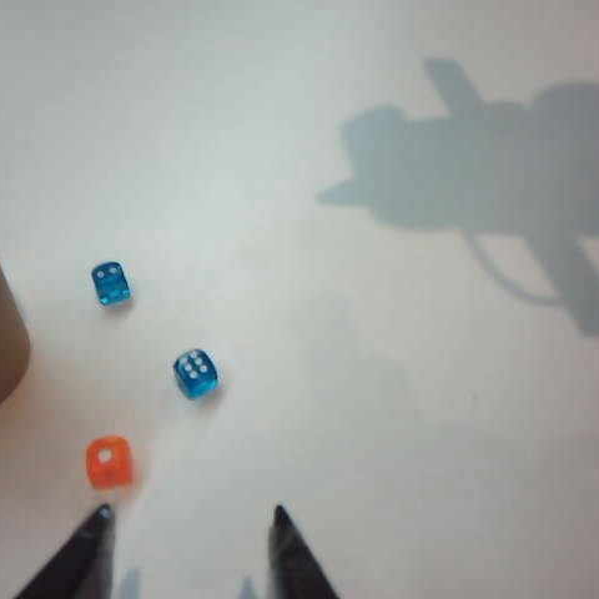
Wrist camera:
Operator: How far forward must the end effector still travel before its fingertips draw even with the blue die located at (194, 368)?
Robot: around 87 mm
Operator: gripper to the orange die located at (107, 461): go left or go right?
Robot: left
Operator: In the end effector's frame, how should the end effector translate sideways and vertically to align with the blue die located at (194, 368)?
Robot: left by 8 mm / down by 30 mm
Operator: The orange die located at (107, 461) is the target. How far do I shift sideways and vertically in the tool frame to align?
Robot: left by 32 mm / down by 43 mm
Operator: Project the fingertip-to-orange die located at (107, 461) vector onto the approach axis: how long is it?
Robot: around 59 mm
